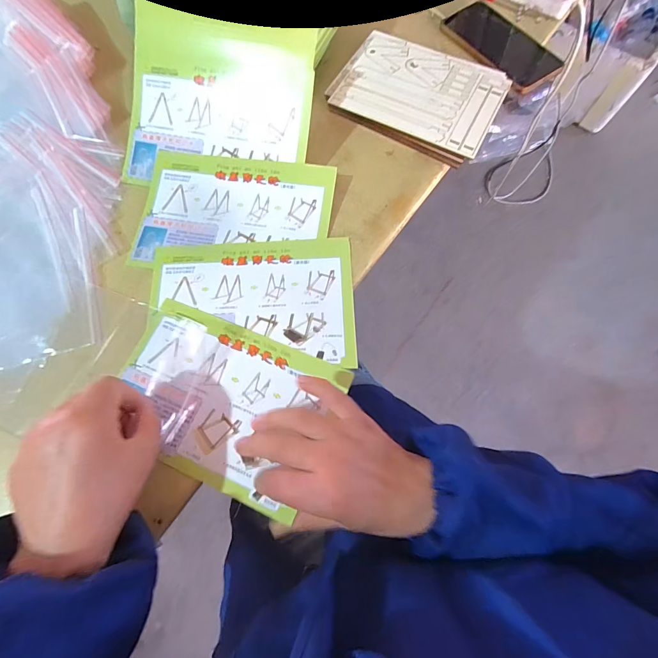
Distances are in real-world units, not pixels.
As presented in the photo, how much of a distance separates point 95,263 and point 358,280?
28.0 centimetres

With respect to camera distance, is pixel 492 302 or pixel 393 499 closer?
pixel 393 499

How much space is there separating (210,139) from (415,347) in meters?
0.842

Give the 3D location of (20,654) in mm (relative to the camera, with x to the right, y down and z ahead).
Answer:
(-164, 173, 193)

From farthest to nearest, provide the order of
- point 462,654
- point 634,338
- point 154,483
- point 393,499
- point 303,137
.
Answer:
point 634,338 > point 303,137 > point 154,483 > point 393,499 > point 462,654

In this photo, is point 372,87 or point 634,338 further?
point 634,338

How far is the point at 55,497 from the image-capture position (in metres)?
0.236

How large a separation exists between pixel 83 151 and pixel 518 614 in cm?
59.3

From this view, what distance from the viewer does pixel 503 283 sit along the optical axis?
111.5 centimetres

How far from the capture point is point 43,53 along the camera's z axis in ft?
1.434

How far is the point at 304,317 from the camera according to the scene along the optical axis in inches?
14.45

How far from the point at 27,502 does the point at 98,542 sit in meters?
0.055

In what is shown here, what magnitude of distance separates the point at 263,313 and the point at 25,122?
1.230 feet

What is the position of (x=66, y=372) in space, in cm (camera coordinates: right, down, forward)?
(-25.6, 4.3, 35.4)

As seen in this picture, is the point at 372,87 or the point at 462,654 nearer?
the point at 462,654

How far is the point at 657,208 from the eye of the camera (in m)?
1.302

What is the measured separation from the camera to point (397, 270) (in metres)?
1.142

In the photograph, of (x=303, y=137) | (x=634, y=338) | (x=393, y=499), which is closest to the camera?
(x=393, y=499)

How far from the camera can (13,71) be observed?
1.442 feet

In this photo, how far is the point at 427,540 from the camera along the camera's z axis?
0.875 ft

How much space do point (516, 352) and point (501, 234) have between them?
389mm

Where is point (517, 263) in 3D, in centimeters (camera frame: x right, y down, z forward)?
(58.0, -20.2, 111.7)

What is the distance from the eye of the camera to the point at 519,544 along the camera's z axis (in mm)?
257
